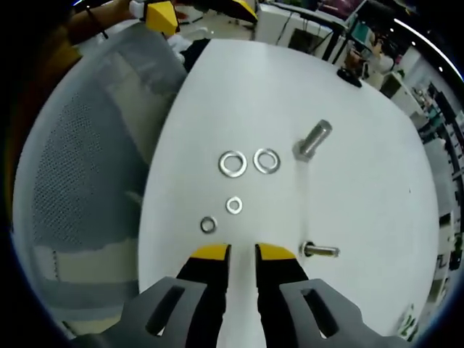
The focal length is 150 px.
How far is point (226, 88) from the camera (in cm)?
24.5
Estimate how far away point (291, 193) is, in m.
0.184
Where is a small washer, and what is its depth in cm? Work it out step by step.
Location: (262, 168)
Opposite edges: (253, 161), (280, 161)
Size in the image = 280 − 253 = 27 px
Physical size ≈ 3.6 cm
Distance from the camera = focal length × physical size ÷ size in the image = 150 × 3.6 ÷ 27 = 20.0 cm
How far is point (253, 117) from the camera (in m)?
0.222
